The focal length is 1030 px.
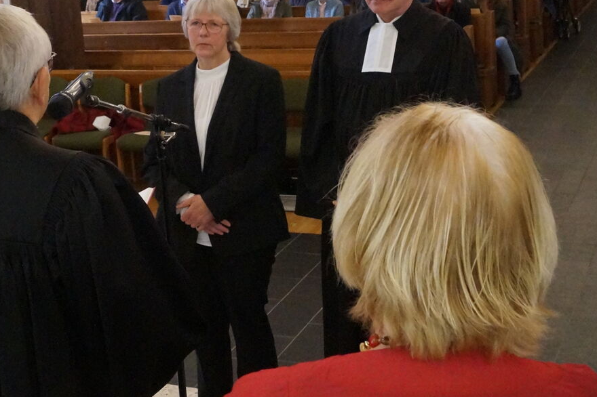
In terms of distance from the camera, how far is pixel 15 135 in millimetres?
2033

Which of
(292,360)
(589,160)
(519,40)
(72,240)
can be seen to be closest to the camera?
(72,240)

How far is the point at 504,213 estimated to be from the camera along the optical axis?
1186 millimetres

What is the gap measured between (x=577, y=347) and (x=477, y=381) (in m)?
3.25

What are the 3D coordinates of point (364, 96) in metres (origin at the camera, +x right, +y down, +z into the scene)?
(0.20, -0.31, 3.10)

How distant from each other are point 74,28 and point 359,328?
5994mm

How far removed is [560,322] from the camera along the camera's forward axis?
14.8ft

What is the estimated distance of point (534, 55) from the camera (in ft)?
35.9

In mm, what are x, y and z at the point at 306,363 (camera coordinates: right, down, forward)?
(10, 192, 1204)

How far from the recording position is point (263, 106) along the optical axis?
323 cm

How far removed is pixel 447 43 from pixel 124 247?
136 centimetres

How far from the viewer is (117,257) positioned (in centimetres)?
209

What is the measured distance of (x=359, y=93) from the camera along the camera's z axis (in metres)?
3.11

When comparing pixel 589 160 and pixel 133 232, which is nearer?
pixel 133 232

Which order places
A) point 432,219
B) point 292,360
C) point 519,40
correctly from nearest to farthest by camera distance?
point 432,219, point 292,360, point 519,40

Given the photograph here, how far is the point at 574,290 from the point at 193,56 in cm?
420

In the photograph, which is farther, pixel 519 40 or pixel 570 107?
pixel 519 40

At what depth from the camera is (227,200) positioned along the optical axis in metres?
3.19

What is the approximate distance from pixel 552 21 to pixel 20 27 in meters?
10.6

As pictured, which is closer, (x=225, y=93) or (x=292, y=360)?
(x=225, y=93)

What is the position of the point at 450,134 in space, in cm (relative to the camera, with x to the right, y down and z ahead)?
(18, -8, 121)

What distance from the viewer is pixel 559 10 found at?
39.3 ft

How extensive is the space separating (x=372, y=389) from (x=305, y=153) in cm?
213
